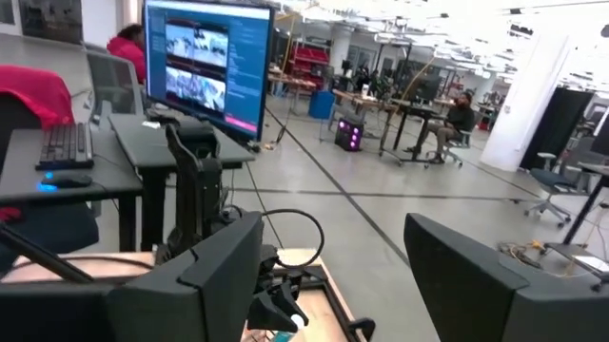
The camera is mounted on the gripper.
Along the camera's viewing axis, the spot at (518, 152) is 547 cm out.
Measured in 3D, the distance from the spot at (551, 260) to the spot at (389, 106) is 302 cm.
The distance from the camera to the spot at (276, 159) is 418 cm.
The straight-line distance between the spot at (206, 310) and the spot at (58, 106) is 173 cm.
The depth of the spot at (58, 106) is 137 cm.
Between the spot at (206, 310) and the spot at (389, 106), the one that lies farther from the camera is the spot at (389, 106).
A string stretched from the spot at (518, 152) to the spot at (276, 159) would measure 439 cm.
